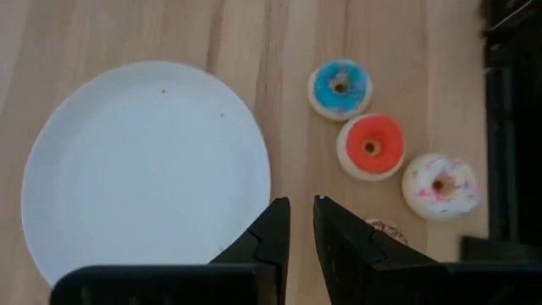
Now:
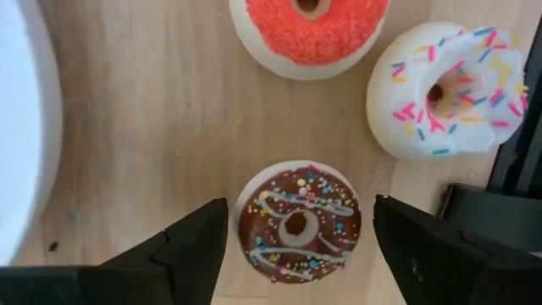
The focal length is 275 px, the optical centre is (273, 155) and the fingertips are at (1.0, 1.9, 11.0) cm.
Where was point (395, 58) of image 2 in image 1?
[412, 169]
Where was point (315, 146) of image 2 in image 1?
[380, 213]
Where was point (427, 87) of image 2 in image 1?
[430, 180]
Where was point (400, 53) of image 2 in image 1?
[414, 167]
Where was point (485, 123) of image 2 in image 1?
[464, 196]
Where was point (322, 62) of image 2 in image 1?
[379, 172]
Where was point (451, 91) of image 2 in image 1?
[445, 183]
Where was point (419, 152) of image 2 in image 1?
[434, 212]
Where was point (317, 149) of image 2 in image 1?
[381, 214]
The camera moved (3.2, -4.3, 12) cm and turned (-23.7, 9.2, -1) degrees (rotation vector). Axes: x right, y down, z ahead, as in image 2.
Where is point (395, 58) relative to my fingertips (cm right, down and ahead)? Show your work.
Match in image 1: (412, 169)
Lens distortion: small
Without the rotation = (412, 169) rotated by (23.7, -9.2, 1) degrees = (367, 56)
Shift in x = 367 - 395 = -28 px
Pixels from centre = 367 - 273 = 94 px
Depth = (focal length * move right - pixels from centre * move ahead) / shift = (275 * 3.2 - 94 * 12) / (-28) = (880 - 1128) / (-28) = -248 / (-28) = 8.9 cm
Right of the camera = (x - centre x) * depth / focal length = (395 - 273) * 8.9 / 275 = 3.9 cm
Down from the camera = (y - centre y) * depth / focal length = (58 - 155) * 8.9 / 275 = -3.1 cm
From the fingertips = (right, down, depth) - fingertips = (3.9, -3.1, 8.9) - (1.0, 1.9, 11.0) = (2.9, -5.0, -2.1) cm
Between the fingers? no
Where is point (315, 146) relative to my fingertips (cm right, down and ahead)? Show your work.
Match in image 1: (380, 213)
Lens distortion: small
Without the rotation = (380, 213) rotated by (23.7, -9.2, 1) degrees = (331, 99)
Shift in y = 99 - 146 = -47 px
Pixels from centre = 99 - 155 = -56 px
Depth = (focal length * move down - pixels from centre * move ahead) / shift = (275 * (-4.3) - (-56) * 12) / (-47) = (-1182.5 - (-672)) / (-47) = -510.5 / (-47) = 10.9 cm
Right of the camera = (x - centre x) * depth / focal length = (315 - 273) * 10.9 / 275 = 1.7 cm
Down from the camera = (y - centre y) * depth / focal length = (146 - 155) * 10.9 / 275 = -0.4 cm
From the fingertips = (right, down, depth) - fingertips = (1.7, -0.4, 10.9) - (1.0, 1.9, 11.0) = (0.7, -2.3, -0.1) cm
Between the fingers? no
